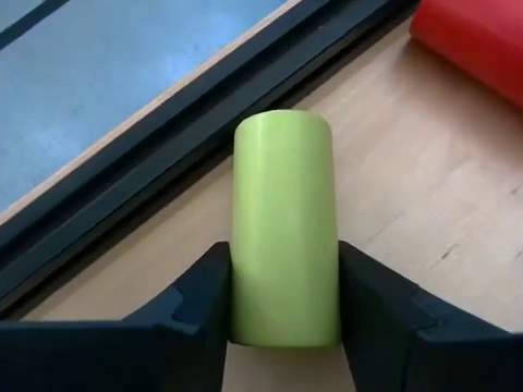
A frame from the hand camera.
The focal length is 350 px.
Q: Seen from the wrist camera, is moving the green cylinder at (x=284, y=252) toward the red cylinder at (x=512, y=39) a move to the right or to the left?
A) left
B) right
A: B) right
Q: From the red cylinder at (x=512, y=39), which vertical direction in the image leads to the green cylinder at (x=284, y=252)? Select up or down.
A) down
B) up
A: A) down
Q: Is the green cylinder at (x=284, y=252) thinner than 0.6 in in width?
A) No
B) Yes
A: A) No
